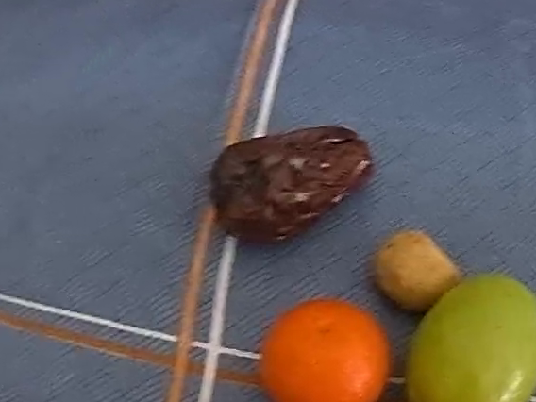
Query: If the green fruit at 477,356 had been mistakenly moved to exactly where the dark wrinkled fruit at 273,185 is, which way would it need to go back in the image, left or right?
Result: Right.
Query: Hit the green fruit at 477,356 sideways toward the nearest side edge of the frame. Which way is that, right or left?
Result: Right.
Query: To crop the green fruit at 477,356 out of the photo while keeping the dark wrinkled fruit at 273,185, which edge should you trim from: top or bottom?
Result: Bottom.
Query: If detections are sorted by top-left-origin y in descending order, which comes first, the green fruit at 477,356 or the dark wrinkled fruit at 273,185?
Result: The green fruit.
